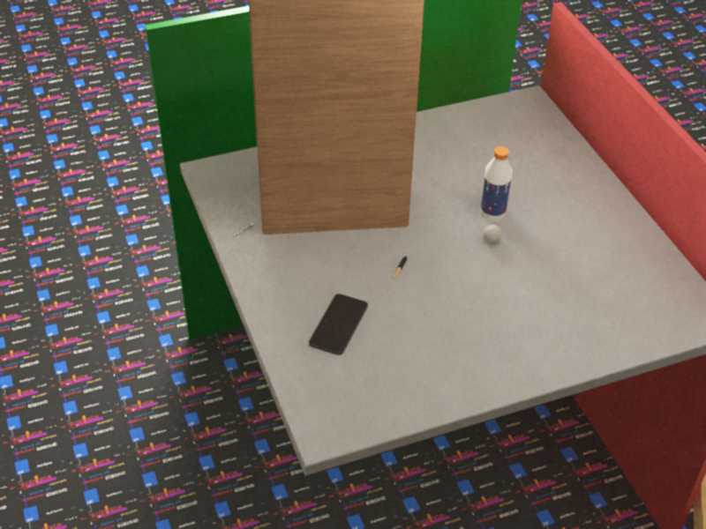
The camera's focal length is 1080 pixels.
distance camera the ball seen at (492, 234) about 229cm
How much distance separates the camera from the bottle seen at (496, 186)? about 231cm
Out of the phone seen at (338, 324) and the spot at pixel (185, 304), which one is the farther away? the spot at pixel (185, 304)
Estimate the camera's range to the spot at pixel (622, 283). about 224cm
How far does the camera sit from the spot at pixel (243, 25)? about 250cm
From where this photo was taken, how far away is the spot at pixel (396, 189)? about 228cm
